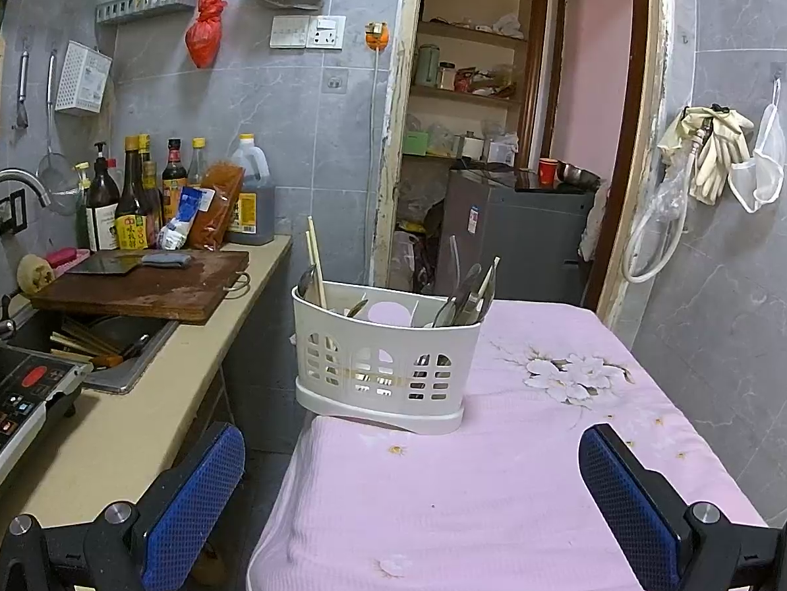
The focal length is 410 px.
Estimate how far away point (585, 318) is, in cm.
69.7
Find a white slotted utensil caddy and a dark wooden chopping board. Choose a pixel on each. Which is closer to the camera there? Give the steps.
White slotted utensil caddy: pixel (386, 366), depth: about 37.6 cm
Dark wooden chopping board: pixel (142, 290), depth: about 53.7 cm
Depths: 37.6 < 53.7
Closer to the camera: white slotted utensil caddy
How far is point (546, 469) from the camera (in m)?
0.370
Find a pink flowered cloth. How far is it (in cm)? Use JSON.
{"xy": [485, 511], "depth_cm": 32.0}
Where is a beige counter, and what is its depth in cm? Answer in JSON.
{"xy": [155, 412], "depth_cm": 35.6}
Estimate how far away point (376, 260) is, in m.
1.018
